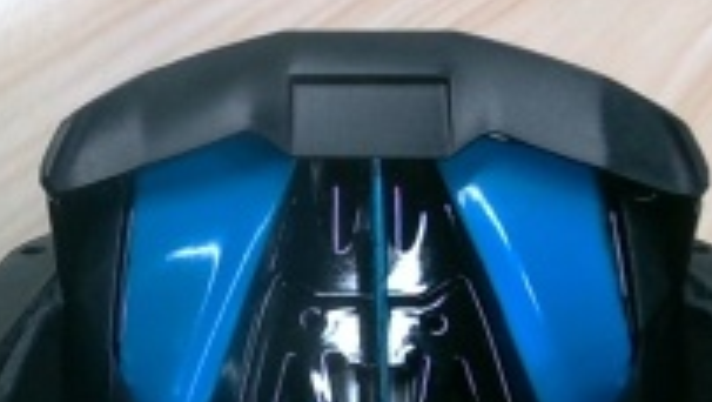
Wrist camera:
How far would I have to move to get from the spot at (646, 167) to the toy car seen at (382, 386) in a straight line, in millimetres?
31 millimetres.

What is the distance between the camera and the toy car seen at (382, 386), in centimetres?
7 centimetres.

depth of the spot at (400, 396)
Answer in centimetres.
7 centimetres.

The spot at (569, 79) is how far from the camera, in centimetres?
7 centimetres.

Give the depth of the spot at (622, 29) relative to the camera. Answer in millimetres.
186 millimetres.

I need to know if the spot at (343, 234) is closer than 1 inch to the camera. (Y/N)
N.

